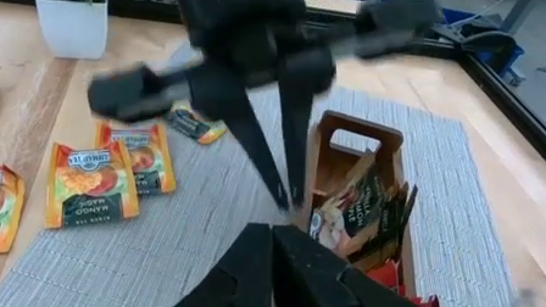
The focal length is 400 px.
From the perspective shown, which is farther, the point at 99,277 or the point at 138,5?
the point at 138,5

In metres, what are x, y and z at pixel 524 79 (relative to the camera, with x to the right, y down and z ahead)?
(1.585, -0.466, 2.692)

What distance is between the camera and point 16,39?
0.413m

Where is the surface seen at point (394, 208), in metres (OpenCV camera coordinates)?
(0.070, 0.033, 0.239)

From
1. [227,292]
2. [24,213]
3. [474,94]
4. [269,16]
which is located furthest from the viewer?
[474,94]

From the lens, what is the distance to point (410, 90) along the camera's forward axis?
1.765 ft

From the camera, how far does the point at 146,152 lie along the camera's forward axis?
330 mm

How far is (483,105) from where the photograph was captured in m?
0.555

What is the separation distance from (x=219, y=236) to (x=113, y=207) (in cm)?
8.3

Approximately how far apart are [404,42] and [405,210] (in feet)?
0.317

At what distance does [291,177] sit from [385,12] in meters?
0.095

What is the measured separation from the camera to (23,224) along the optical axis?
10.25 inches

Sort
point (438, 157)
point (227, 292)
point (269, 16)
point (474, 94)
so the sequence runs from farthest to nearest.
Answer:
point (474, 94), point (438, 157), point (269, 16), point (227, 292)

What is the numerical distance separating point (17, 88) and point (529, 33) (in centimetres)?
378.1

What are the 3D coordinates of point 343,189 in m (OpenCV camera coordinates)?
(0.045, 0.024, 0.265)

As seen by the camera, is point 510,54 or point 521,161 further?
point 510,54

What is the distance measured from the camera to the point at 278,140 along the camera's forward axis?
1.309 ft

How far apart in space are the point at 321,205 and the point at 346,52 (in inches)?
4.00

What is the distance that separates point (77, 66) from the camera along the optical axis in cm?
40.6

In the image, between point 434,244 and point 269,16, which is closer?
point 269,16

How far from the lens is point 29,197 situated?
0.277 metres

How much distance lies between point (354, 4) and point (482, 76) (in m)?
0.229

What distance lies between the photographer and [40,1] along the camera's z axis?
358mm
